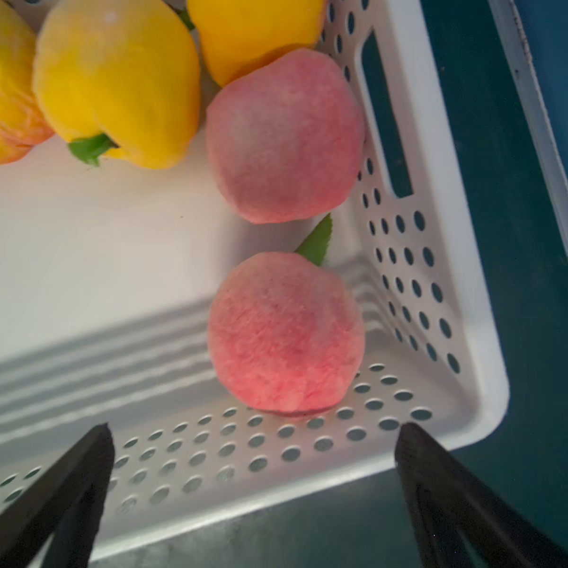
If you cut out the pink peach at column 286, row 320 and the yellow fruit at column 115, row 79 and pasted them in a row reversing their left-to-right order, which would be leftmost, the yellow fruit at column 115, row 79 or the pink peach? the pink peach
Turn this photo 90° to the right: does the yellow fruit at column 115, row 79 end up above or below the pink peach? above
To centre the basket at column 30, row 332 in the photo, should the basket at column 30, row 332 be slid left or right, as seen from the camera? right
If you slide a sheet of paper up over the printed photo from its bottom edge, which of the pink peach or the yellow fruit at column 115, row 79 gets hidden first? the pink peach
